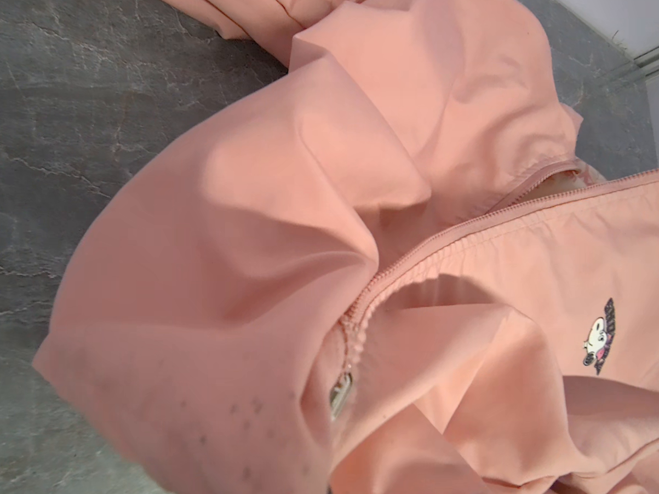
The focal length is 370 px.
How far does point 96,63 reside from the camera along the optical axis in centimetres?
19.7

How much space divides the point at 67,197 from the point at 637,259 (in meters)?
0.353

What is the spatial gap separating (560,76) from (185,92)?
1.580 feet

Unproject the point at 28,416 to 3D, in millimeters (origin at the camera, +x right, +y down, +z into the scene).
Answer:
(-140, 73, 150)

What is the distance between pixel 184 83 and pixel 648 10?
0.717 metres

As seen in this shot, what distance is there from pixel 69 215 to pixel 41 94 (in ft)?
0.200

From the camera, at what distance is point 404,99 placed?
0.253 m

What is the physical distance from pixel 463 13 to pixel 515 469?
0.295 m

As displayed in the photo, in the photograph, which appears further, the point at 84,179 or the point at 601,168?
the point at 601,168

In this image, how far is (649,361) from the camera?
313 millimetres

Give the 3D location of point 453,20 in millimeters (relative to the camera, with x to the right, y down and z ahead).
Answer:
(88, -154, 295)

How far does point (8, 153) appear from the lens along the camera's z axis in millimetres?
165

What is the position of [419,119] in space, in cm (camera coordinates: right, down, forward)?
(5.9, -8.0, 26.5)

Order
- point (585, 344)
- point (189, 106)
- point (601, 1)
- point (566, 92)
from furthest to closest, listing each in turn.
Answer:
1. point (601, 1)
2. point (566, 92)
3. point (585, 344)
4. point (189, 106)

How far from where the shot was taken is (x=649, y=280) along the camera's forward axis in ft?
0.938

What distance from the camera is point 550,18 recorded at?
1.721 feet

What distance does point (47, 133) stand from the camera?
177 mm

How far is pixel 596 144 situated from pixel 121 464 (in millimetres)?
626

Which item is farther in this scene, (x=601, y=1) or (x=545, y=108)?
(x=601, y=1)

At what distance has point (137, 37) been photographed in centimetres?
21.3

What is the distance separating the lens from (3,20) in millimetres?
174

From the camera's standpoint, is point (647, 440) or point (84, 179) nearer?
point (84, 179)

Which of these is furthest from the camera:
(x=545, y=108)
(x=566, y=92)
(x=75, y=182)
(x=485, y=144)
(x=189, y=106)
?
(x=566, y=92)
